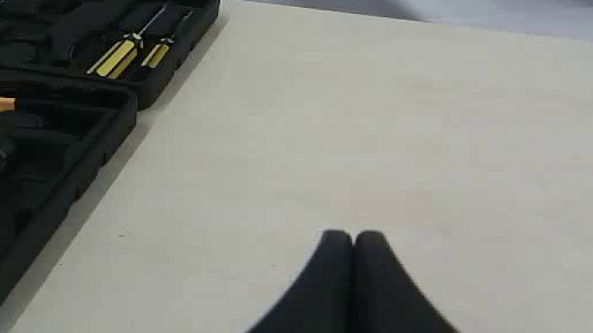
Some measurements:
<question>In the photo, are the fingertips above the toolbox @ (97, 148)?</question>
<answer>No.</answer>
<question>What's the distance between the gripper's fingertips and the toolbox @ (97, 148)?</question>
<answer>Estimated at 12.1 inches.</answer>
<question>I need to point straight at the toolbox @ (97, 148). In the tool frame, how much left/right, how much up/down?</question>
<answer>You'd move 6.3 inches to the left and 2.8 inches down.</answer>
